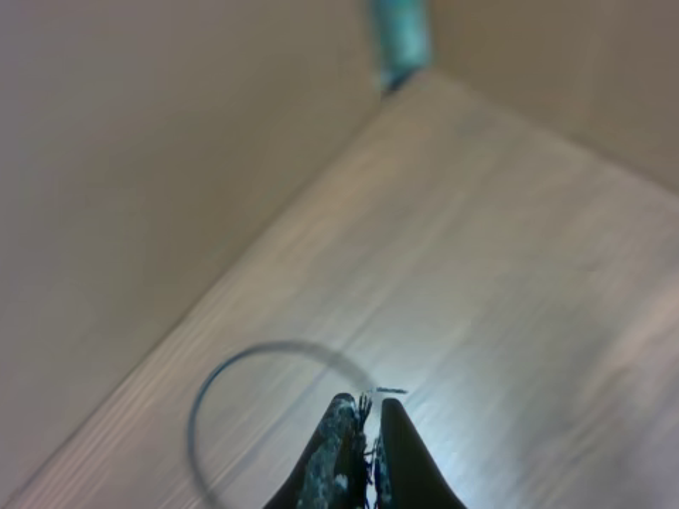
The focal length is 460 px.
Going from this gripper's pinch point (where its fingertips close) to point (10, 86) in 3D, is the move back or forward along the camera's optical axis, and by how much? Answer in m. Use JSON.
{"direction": "forward", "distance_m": 0.204}

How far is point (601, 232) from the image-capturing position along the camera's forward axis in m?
0.449

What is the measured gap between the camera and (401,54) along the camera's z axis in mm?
581

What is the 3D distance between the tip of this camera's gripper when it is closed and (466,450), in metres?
0.362

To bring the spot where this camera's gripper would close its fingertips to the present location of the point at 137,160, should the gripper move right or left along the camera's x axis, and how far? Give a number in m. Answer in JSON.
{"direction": "left", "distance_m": 0.172}

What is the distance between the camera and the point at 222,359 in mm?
512

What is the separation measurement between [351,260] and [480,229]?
0.476ft

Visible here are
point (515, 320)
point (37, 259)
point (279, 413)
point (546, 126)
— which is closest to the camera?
point (37, 259)

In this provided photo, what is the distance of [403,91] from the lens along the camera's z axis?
587mm

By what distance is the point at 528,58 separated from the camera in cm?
45.1

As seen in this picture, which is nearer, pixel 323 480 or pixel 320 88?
pixel 323 480

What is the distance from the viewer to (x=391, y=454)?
0.226 feet

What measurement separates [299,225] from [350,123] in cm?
14.0

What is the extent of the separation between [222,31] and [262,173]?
157 mm

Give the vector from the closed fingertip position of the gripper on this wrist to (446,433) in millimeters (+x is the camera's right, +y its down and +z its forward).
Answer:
(92, 132, 325)

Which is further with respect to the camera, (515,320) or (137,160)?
(515,320)

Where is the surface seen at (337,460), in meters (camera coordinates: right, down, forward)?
(0.000, 0.030, 0.067)

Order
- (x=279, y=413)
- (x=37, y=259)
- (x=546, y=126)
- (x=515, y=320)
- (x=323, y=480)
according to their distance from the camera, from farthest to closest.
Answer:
(x=546, y=126), (x=279, y=413), (x=515, y=320), (x=37, y=259), (x=323, y=480)

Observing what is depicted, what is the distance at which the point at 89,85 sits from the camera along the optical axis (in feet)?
1.080

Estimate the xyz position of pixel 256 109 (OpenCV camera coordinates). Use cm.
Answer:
(-7.8, -13.9, 44.5)

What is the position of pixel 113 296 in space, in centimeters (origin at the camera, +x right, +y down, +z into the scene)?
(-21.4, 4.0, 45.5)

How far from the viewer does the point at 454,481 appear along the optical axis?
40.2cm

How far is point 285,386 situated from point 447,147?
32.7 centimetres

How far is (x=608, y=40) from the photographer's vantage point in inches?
14.51

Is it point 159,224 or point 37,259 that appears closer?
point 37,259

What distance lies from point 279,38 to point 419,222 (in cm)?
23.4

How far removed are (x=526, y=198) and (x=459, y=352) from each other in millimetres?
185
